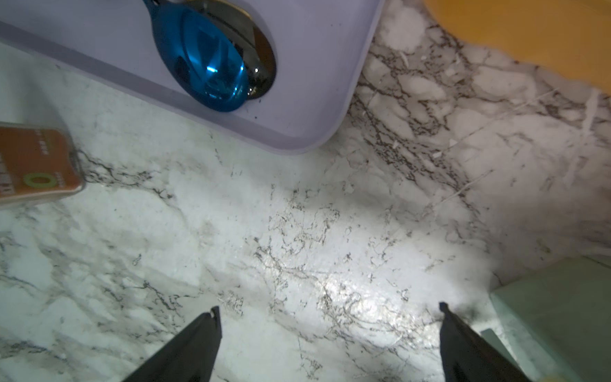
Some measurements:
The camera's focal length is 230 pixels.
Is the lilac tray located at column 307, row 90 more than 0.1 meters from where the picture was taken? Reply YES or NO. YES.
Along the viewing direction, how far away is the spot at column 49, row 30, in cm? 15.7 centimeters.
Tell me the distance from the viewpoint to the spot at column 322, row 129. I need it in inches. 5.3 inches.
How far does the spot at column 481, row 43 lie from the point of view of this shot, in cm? 11.4 centimeters.
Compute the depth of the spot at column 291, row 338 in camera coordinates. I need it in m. 0.161 meters.
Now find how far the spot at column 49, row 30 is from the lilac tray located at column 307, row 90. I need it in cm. 16.5 centimeters.
